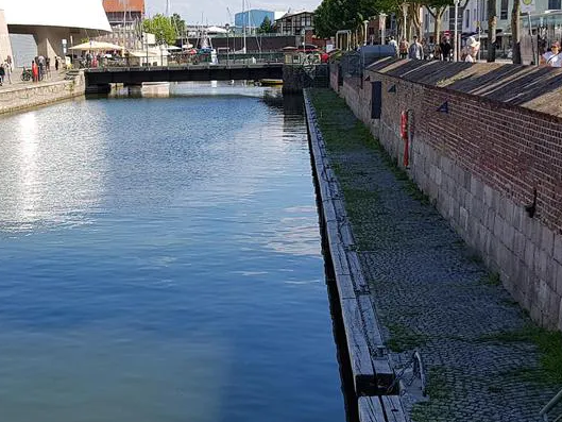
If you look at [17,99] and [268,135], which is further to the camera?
[17,99]

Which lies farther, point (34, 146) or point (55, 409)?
point (34, 146)

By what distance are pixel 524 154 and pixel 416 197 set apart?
28.0ft

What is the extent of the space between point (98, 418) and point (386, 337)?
137 inches

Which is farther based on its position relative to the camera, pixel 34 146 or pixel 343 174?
pixel 34 146

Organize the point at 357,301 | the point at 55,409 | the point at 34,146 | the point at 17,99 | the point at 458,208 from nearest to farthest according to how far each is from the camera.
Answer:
the point at 55,409
the point at 357,301
the point at 458,208
the point at 34,146
the point at 17,99

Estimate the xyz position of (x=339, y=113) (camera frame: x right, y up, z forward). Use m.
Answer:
(2.88, 4.89, 48.64)

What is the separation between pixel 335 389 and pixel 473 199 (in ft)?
18.5

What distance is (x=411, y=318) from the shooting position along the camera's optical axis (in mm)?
12430

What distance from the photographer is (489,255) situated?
49.8 ft

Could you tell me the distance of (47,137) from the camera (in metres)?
43.4

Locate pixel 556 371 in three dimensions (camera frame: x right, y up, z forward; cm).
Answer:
(282, -165, 1040)

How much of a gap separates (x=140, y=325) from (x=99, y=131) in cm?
3416

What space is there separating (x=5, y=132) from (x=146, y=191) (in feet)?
68.8

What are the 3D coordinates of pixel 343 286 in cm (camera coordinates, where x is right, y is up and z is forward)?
(87, -105, 1379)

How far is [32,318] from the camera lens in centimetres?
1447

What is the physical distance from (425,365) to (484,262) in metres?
5.10

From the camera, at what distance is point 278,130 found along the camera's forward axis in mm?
47994

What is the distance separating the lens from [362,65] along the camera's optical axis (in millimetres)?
47317

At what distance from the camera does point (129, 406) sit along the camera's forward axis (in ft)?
37.0

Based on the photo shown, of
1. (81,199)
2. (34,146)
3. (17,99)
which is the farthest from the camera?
(17,99)

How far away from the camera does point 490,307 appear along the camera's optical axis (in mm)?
13033

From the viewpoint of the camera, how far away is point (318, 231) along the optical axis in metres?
21.8
